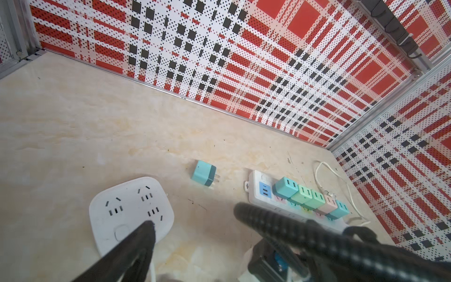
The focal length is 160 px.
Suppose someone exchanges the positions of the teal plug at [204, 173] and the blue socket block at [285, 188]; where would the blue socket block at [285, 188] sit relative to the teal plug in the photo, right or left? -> left
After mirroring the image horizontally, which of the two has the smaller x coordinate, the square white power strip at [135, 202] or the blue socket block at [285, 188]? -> the blue socket block
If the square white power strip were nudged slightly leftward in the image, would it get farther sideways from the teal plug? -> yes
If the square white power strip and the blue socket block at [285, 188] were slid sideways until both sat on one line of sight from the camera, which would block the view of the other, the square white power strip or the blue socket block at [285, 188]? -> the square white power strip
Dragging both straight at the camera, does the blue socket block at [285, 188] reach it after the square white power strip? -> yes
